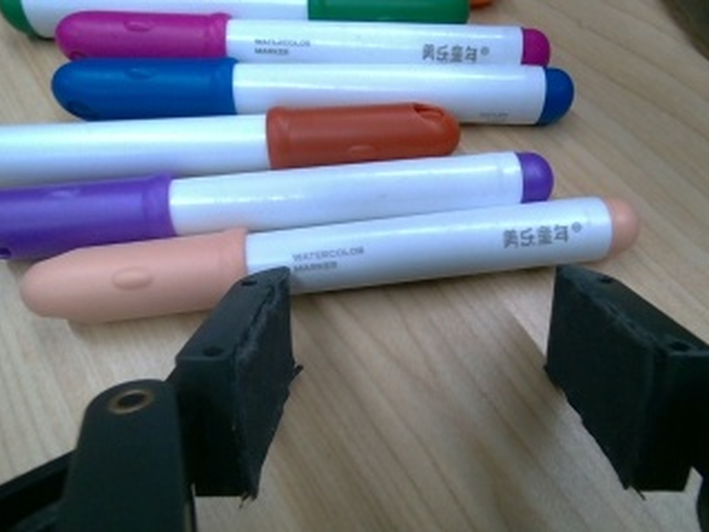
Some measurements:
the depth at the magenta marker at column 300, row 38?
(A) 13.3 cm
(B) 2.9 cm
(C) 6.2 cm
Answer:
A
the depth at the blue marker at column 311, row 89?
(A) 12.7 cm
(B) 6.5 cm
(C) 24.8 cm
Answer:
A
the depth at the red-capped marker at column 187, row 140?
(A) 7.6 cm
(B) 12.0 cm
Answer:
B
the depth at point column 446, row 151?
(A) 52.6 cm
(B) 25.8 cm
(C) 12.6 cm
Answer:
C
